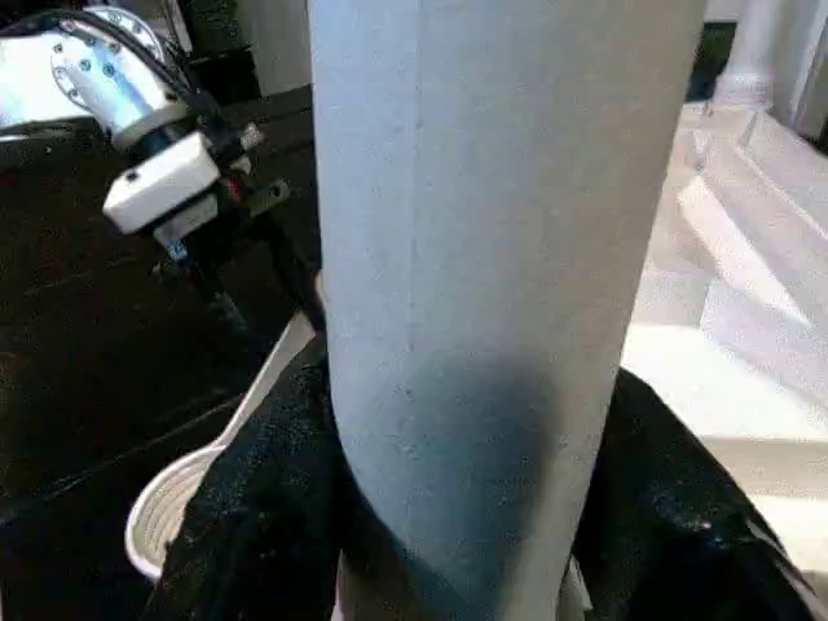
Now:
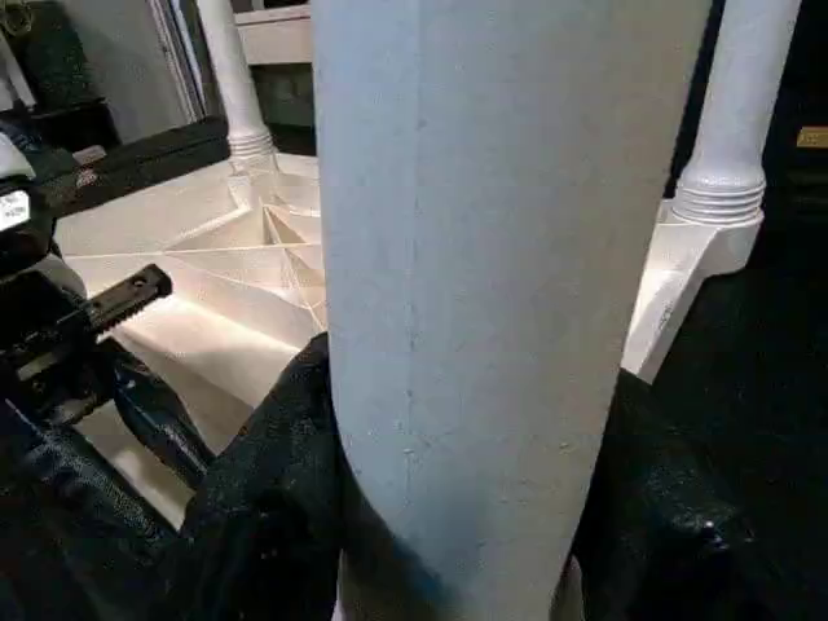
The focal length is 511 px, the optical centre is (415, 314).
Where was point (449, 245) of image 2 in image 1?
moved
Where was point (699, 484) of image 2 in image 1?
on the gripper
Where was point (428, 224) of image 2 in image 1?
moved
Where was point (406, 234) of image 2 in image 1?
moved
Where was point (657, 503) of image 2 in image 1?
on the gripper
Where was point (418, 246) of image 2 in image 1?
moved
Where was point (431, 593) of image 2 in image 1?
on the gripper
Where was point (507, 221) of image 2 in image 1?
moved
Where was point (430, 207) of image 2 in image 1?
moved
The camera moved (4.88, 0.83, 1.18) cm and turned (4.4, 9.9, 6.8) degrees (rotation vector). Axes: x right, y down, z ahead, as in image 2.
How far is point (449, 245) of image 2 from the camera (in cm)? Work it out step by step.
In image 1: it moved, so can't triangulate
Depth ≈ 5.0 cm
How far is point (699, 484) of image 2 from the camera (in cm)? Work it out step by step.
In image 1: it moves with the camera, so can't triangulate
Depth ≈ 6.0 cm
